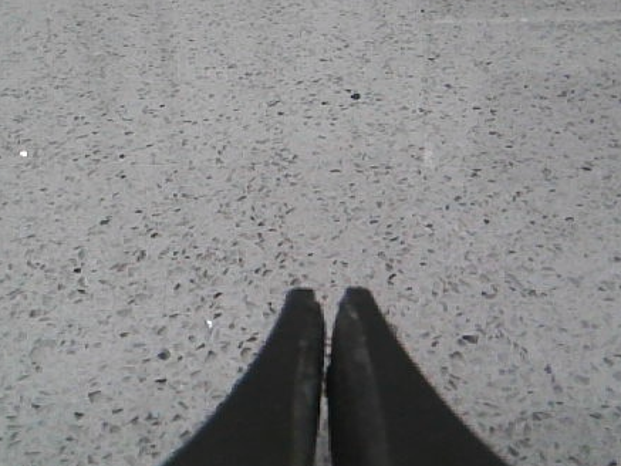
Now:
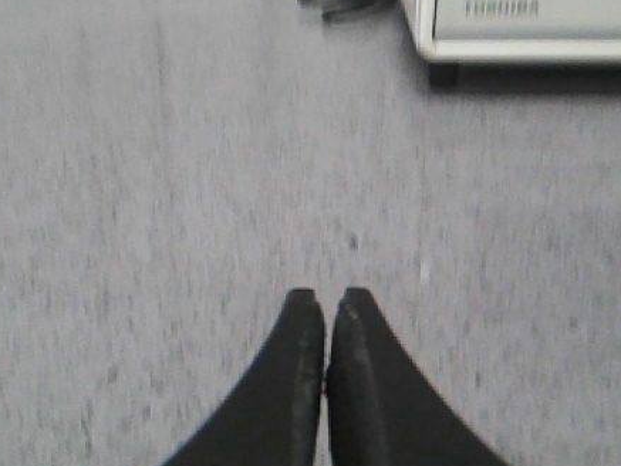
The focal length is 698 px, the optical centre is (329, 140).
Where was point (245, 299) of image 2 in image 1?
[242, 150]
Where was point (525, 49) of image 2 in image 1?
out of view
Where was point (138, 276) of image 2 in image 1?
[129, 130]
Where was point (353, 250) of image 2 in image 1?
[355, 101]
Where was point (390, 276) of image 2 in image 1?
[394, 124]
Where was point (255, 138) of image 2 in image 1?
out of view
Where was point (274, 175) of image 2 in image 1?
[271, 34]
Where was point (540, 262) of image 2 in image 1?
[554, 110]
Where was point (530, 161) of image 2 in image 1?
[544, 16]
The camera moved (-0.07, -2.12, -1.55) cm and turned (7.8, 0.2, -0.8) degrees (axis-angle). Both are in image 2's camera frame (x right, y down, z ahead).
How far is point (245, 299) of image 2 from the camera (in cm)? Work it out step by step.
Match in image 1: (242, 150)
Lens distortion: small
With the camera's turn undone = (242, 150) rotated by (-7.8, -0.2, 0.8) degrees = (238, 245)
Parallax in y = 245 - 299 = -54 px
Pixels from centre = 245 - 140 = 105 px
Depth = (focal length × move down - pixels from centre × move ahead) / parallax = (698 × (-2.12) - 105 × (-1.55)) / (-54) = (-1479.76 - (-162.75)) / (-54) = -1317.01 / (-54) = 24.4 cm
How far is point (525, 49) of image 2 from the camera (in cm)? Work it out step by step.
Match in image 1: out of view, so can't triangulate
Depth by eye ≈ 36.3 cm
